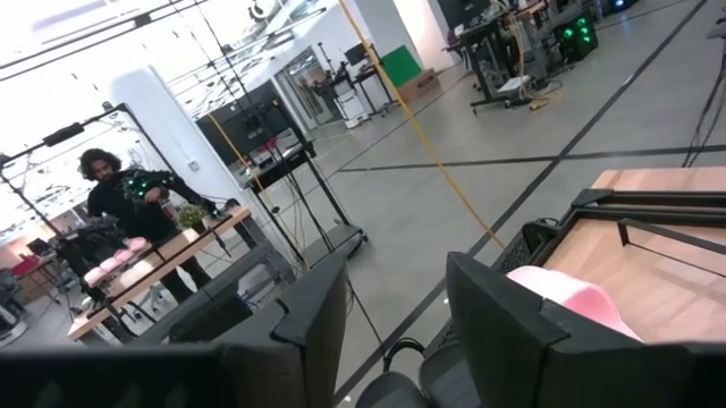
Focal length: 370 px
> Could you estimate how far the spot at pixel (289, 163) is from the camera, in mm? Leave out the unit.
2794
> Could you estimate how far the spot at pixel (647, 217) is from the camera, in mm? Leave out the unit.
644
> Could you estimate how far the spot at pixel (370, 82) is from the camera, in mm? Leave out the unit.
6280
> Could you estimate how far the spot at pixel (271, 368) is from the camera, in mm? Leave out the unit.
46
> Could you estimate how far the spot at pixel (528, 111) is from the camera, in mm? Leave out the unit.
3709
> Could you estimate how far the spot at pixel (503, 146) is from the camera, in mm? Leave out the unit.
3297
